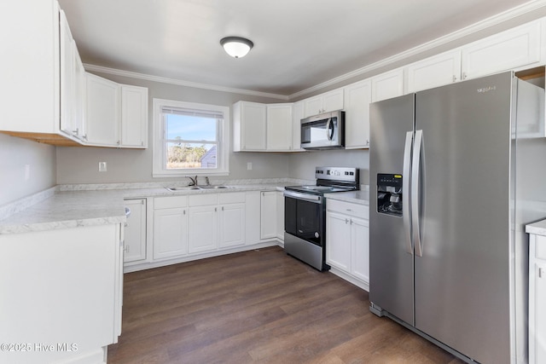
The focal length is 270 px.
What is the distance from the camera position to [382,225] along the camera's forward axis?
2.16 metres

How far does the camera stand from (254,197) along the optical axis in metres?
3.89

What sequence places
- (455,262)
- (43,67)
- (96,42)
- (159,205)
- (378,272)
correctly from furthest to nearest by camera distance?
(159,205), (96,42), (378,272), (455,262), (43,67)

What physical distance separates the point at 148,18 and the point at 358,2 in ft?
5.53

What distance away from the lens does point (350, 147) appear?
10.4 ft

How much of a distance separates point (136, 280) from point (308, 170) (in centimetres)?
279

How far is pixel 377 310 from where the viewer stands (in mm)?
2262

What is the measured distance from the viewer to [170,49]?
2.85 metres

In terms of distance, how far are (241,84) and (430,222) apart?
10.6 ft

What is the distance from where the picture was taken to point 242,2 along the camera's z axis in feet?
6.68

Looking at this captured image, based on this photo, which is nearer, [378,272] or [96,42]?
[378,272]

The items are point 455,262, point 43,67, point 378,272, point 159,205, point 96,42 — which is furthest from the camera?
point 159,205

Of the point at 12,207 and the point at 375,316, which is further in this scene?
the point at 375,316

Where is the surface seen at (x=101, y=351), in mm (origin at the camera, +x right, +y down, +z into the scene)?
(-1070, 1062, 1708)

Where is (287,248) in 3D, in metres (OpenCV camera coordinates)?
(0.20, 0.90, 3.71)

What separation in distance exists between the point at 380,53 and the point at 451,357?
2.80 meters

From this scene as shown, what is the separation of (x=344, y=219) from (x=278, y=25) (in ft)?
6.40

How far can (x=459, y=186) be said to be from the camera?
5.52 ft

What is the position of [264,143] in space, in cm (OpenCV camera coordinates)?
(-14, -59, 420)

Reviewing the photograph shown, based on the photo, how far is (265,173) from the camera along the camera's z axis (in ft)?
15.3

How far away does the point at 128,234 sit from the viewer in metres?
3.08

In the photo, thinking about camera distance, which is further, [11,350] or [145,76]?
[145,76]

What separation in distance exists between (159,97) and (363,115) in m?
2.69
